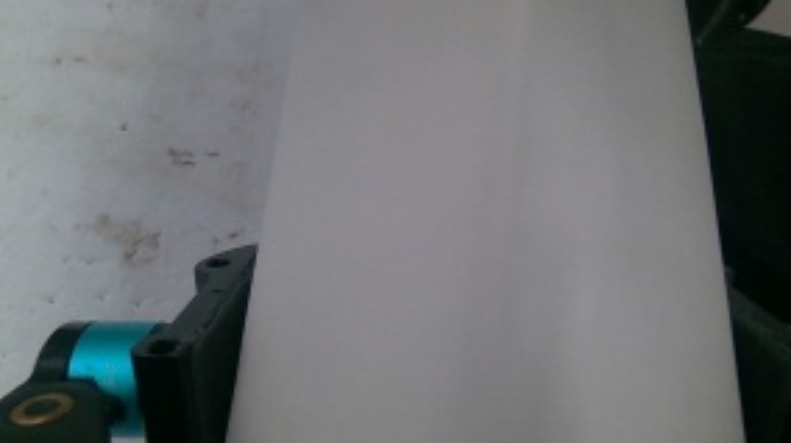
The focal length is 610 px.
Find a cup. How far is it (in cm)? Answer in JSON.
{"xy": [480, 227], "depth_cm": 7.0}
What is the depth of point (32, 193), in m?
0.19
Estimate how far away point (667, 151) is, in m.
0.07
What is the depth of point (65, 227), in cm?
18.8
